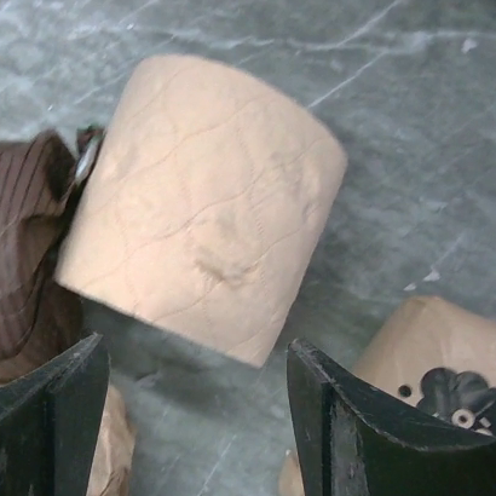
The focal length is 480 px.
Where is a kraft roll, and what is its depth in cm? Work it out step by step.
Pixel: (213, 184)
Opposite edges: (155, 325), (255, 79)
Apparent size = √((255 - 155)² + (325 - 79)²) = 266 px
Physical size ≈ 10.5 cm
Depth = focal length · physical size / apparent size = 480 · 10.5 / 266 = 18.9 cm
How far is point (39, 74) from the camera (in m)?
0.283
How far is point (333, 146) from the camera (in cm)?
21.0
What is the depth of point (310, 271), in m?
0.289
